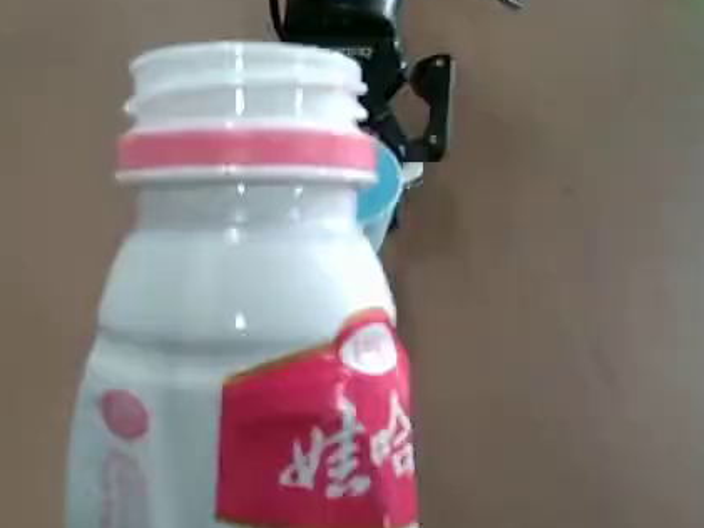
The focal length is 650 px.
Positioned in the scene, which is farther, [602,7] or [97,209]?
[602,7]

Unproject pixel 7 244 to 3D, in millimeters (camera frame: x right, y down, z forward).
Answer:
(-228, -13, 412)

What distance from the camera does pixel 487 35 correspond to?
0.604m

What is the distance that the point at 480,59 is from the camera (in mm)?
582

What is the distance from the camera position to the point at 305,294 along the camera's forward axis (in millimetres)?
85

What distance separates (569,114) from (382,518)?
51.5cm

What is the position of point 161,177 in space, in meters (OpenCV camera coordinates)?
(-0.026, -0.012, 0.088)

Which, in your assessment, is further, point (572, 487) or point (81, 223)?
point (81, 223)

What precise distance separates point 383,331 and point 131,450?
0.124 feet

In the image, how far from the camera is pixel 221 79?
3.52 inches

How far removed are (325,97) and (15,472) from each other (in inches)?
12.39

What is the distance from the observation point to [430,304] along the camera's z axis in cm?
41.4

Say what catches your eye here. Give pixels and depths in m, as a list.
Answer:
- bottle [158, 445]: 0.081 m

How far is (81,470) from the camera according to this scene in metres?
0.089

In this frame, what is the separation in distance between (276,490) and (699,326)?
0.413 m

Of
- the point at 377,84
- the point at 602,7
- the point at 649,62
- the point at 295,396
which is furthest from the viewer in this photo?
the point at 602,7

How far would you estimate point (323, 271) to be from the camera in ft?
0.289

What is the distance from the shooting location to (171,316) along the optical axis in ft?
0.274
